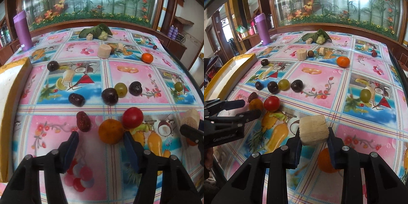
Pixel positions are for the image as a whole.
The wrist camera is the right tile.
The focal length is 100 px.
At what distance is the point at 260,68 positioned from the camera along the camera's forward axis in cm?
29.8

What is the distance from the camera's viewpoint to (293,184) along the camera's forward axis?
0.098 metres

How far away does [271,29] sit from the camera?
1166 mm

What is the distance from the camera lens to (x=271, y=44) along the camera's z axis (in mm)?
473

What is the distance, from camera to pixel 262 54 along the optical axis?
0.385m

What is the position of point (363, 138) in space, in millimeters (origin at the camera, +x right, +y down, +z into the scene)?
(92, 59, 126)

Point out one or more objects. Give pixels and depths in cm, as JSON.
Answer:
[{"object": "glossy oilcloth table cover", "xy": [361, 138], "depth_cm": 12.8}]

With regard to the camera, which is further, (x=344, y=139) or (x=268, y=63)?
(x=268, y=63)

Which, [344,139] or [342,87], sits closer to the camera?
[344,139]

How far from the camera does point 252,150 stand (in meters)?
0.136

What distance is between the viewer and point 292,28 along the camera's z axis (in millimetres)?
1081

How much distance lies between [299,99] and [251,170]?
15.6 centimetres

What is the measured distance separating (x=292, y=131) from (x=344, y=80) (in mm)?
158

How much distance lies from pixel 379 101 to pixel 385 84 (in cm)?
7.1

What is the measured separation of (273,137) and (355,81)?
21.0 cm

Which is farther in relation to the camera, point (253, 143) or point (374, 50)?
point (374, 50)

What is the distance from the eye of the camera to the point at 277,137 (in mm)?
149

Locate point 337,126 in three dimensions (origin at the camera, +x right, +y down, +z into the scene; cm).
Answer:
(5.0, 4.0, 14.7)
